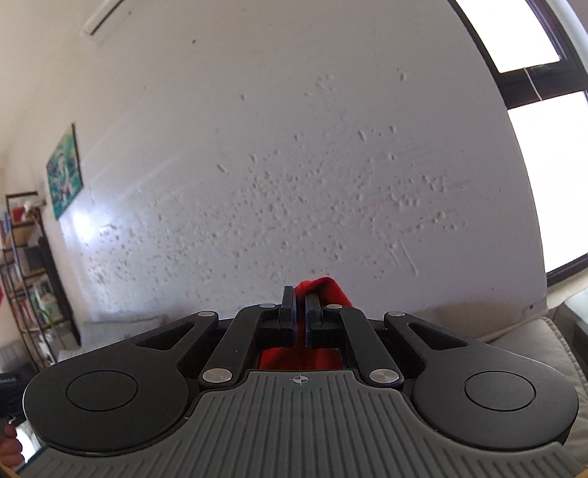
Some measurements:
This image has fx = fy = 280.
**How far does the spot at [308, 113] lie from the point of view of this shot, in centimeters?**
Estimated at 67.0 cm.

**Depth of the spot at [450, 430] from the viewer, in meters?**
The depth is 0.038 m.

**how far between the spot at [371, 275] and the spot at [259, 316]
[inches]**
Best guess: 25.5 in.

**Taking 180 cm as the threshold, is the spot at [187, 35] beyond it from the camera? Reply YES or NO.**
NO

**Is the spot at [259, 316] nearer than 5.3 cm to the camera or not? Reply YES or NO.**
NO

